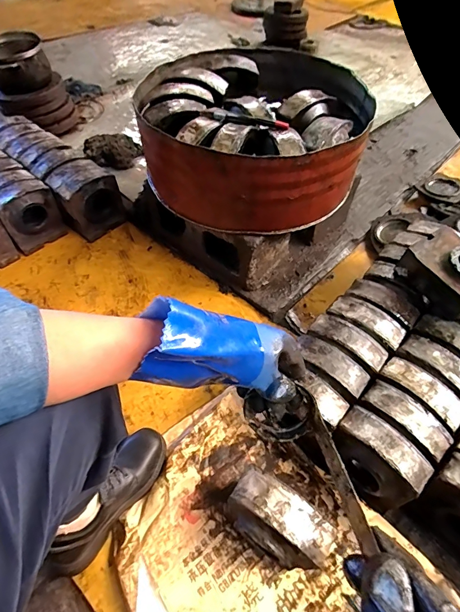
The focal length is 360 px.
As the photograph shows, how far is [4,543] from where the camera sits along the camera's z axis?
1.092 feet

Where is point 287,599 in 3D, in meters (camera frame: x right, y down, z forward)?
(0.097, 0.496, 0.613)

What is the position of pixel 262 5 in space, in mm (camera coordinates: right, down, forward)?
(194, -1808, 2185)

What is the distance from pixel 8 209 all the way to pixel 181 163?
0.568 metres

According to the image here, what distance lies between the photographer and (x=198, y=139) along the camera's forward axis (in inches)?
29.64

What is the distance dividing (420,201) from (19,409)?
4.301ft

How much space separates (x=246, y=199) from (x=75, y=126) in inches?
43.96

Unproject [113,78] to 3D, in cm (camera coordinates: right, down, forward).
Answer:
(-61.4, -119.9, 191.1)

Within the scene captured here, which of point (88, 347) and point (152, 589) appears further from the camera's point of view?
point (152, 589)

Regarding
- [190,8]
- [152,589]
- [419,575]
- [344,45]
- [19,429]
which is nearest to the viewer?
[419,575]

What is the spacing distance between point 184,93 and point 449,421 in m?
0.875

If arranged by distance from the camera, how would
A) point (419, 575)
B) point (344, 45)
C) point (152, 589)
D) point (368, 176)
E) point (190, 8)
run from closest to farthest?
1. point (419, 575)
2. point (152, 589)
3. point (368, 176)
4. point (344, 45)
5. point (190, 8)

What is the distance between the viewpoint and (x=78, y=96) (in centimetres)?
164.3

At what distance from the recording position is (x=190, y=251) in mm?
1034

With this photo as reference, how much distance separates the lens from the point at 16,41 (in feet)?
4.889

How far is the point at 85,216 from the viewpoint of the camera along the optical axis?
107.2cm

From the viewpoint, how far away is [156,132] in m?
0.762

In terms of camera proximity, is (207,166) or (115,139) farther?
(115,139)

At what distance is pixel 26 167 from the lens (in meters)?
1.120

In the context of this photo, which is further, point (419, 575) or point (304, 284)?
point (304, 284)

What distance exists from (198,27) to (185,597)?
244.9 cm

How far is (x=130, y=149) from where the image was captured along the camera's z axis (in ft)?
4.452

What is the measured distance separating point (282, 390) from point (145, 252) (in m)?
0.800
